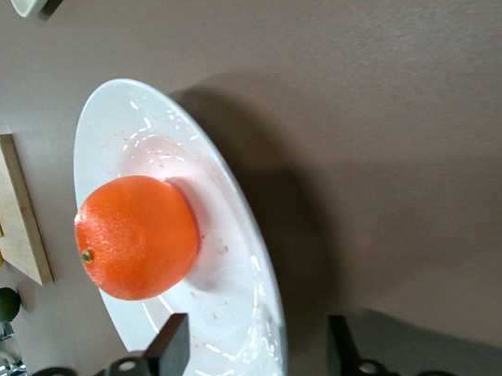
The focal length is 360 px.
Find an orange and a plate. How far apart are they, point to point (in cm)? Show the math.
Orange: at (136, 228), depth ≈ 19.4 cm
Plate: at (134, 132), depth ≈ 22.7 cm
Offset across the image ≈ 6.0 cm
Depth offset = 22.7 − 19.4 = 3.3 cm
Total distance = √(offset across the image² + depth offset²) = √(6.0² + 3.3²) = 6.8 cm
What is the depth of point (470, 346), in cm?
13.3
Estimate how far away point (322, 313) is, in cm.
18.1
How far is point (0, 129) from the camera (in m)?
0.570
